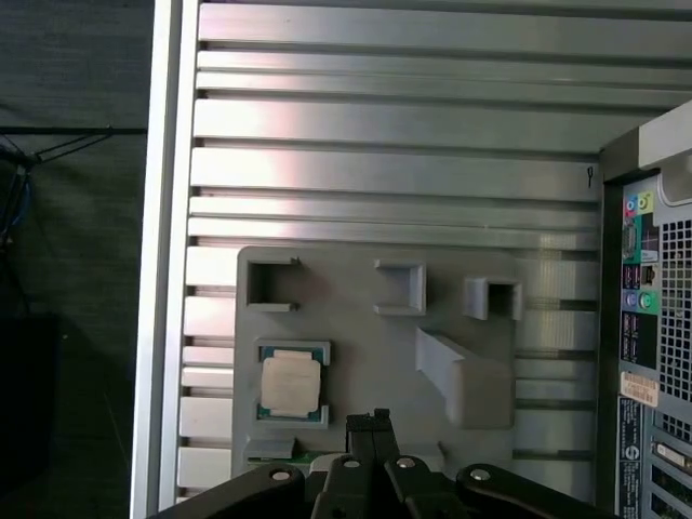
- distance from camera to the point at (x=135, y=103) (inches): 48.1
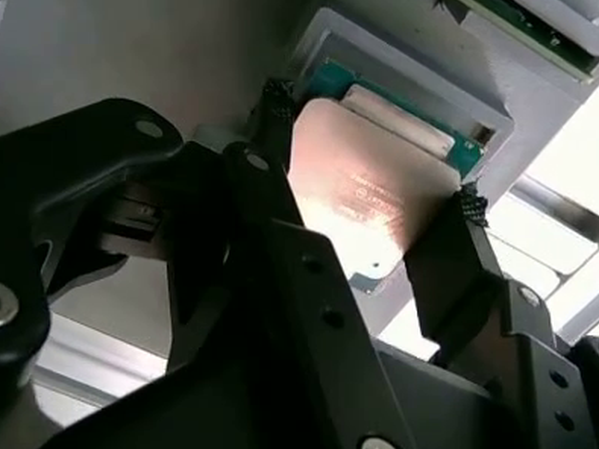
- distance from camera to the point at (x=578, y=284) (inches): 7.9
